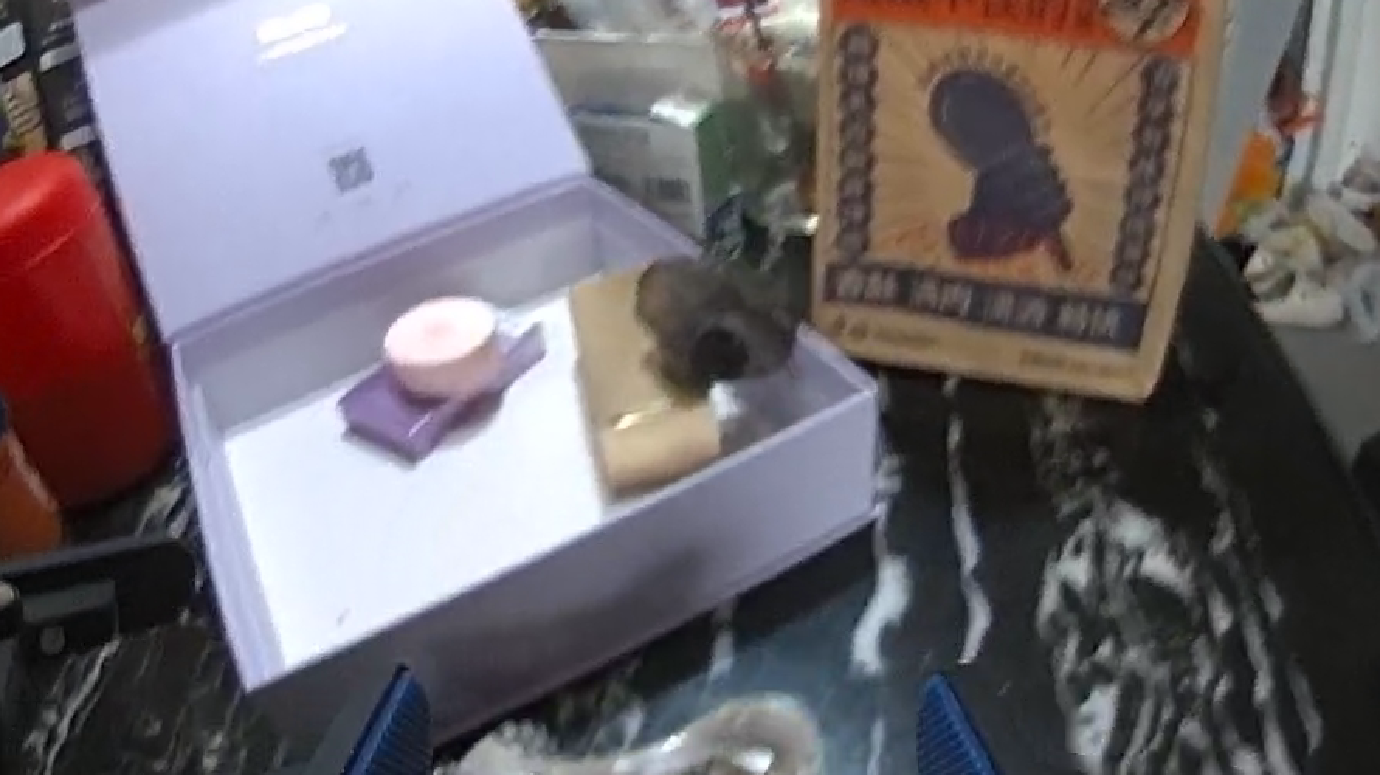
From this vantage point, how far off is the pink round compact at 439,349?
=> About 393 millimetres
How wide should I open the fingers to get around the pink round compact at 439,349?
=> About 50 millimetres
